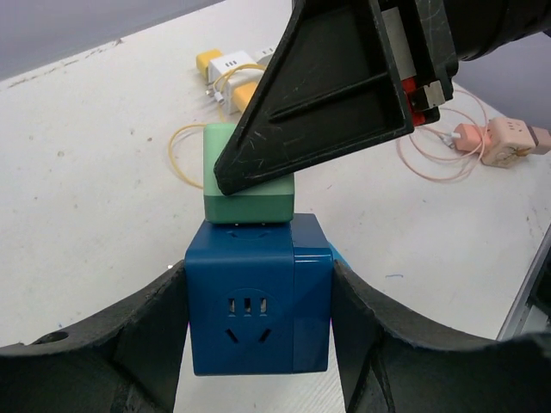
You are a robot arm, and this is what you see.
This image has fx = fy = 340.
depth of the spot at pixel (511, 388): 37 mm.
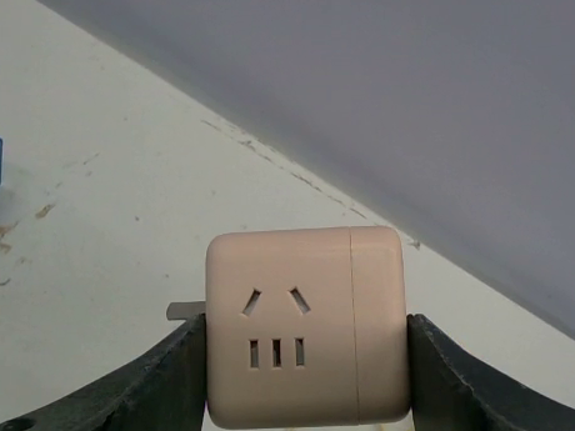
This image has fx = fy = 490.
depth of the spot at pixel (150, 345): 378 mm.
